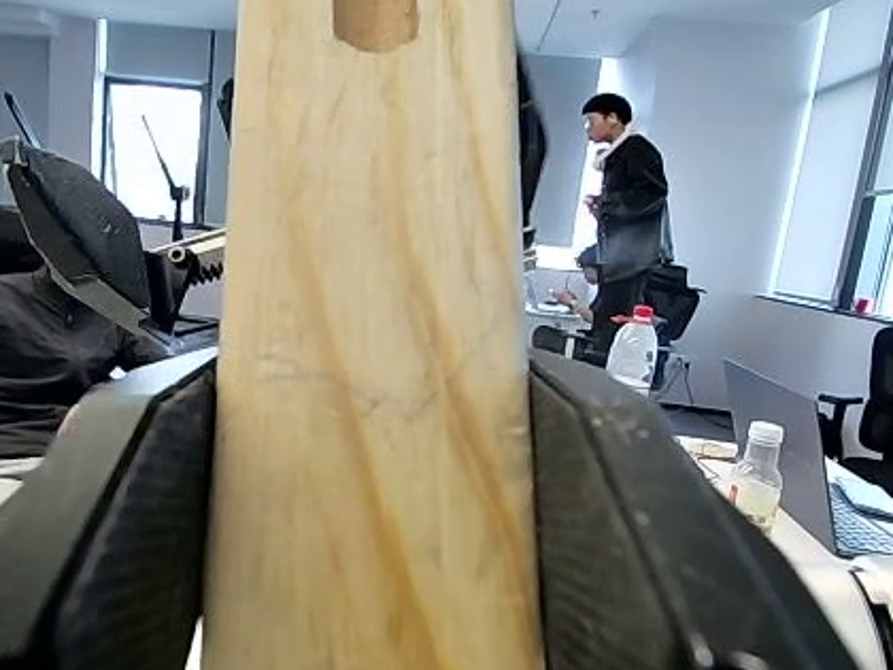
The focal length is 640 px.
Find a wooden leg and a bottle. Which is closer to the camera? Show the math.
Wooden leg: pixel (371, 637), depth ~ 7.4 cm
Bottle: pixel (753, 488), depth ~ 88.5 cm
Compare the depths: 7.4 < 88.5
Closer: wooden leg
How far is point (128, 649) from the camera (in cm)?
6.2
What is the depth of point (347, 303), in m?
0.081
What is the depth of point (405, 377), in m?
0.079
